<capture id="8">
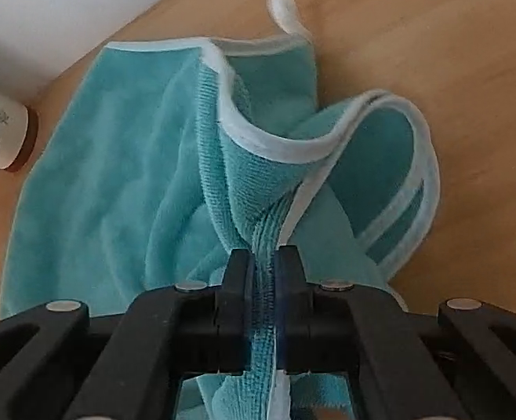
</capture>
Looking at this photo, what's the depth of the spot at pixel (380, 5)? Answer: 339 mm
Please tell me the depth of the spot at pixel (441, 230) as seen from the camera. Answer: 275 mm
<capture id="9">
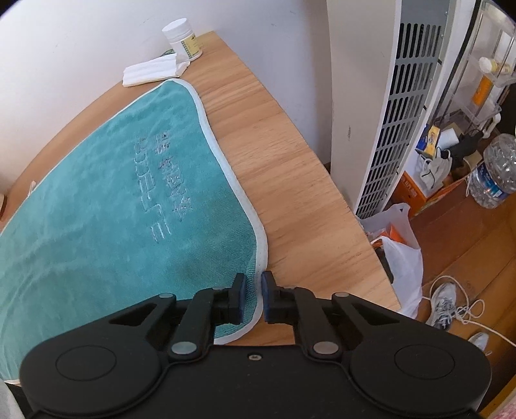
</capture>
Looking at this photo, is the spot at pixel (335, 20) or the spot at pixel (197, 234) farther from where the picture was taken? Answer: The spot at pixel (335, 20)
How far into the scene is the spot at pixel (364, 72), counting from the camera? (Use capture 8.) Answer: 334 mm
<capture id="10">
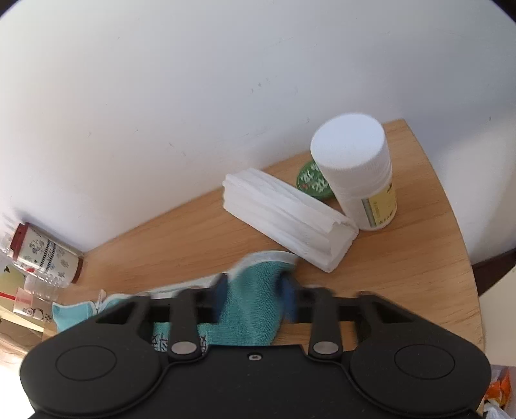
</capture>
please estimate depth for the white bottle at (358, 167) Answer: 120 mm
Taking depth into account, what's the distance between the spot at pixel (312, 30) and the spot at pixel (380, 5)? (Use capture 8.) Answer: 51 mm
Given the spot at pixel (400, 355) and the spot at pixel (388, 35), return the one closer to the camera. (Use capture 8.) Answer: The spot at pixel (400, 355)
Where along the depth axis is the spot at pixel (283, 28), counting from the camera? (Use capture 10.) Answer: 145 mm
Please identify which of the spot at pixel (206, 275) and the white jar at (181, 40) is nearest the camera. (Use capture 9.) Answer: The spot at pixel (206, 275)
